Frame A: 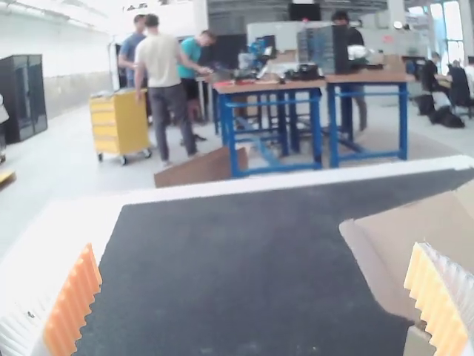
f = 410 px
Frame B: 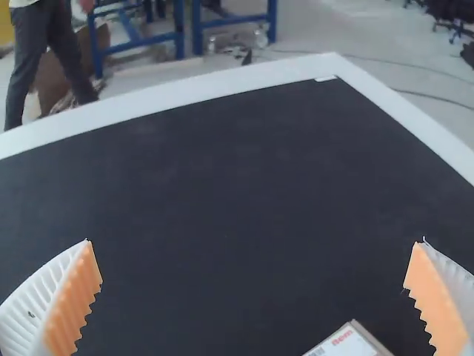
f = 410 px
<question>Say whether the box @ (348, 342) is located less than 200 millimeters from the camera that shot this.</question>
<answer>No.</answer>
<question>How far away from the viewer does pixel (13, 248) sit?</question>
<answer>Close to 558 millimeters.</answer>
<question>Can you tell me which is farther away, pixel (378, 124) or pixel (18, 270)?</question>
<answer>Pixel (378, 124) is more distant.</answer>
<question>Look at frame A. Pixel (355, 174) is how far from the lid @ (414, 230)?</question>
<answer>My estimate is 699 millimeters.</answer>
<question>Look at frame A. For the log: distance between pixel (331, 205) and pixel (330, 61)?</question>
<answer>2414 millimeters or so.</answer>
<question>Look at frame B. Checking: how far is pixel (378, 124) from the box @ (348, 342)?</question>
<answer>Close to 601 millimeters.</answer>
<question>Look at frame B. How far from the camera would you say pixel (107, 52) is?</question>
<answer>I'd estimate 2764 millimeters.</answer>
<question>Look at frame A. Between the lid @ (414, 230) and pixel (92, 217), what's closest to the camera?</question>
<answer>The lid @ (414, 230) is closer to the camera.</answer>
